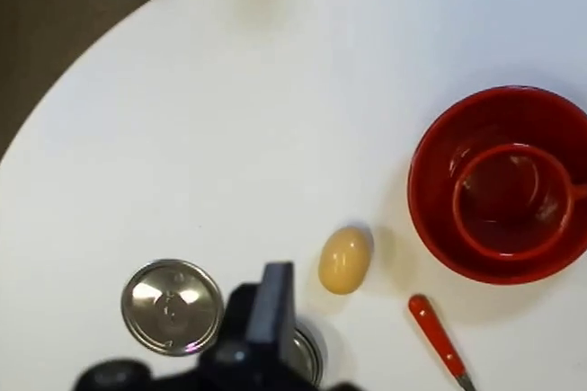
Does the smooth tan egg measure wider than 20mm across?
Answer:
Yes.
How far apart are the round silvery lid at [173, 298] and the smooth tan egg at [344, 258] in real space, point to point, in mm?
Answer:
~177mm.
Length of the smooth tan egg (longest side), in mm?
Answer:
~60mm.
